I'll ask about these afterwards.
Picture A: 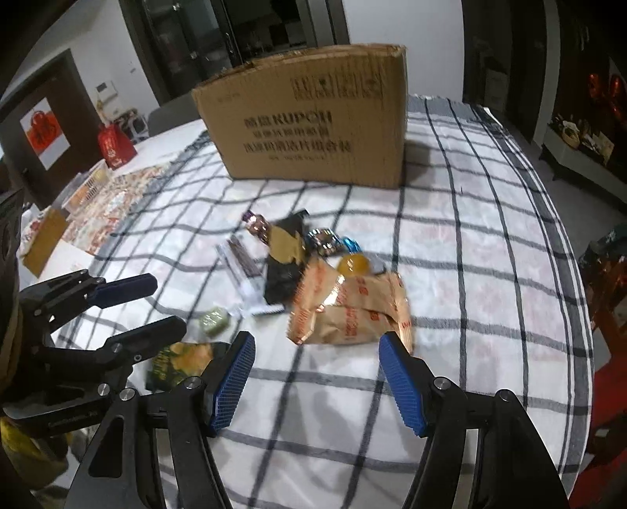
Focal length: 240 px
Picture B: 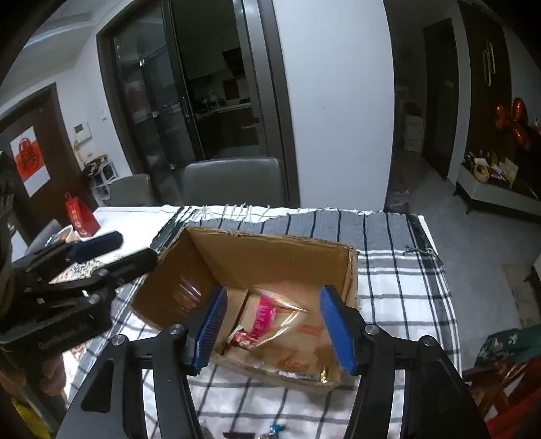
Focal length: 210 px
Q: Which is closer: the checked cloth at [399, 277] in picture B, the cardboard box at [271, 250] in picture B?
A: The cardboard box
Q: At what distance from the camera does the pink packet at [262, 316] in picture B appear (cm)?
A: Around 29.4 centimeters
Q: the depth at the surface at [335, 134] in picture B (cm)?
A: Around 107.2 centimeters
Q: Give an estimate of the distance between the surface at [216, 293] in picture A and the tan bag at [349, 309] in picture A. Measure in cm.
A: Around 13.5 centimeters
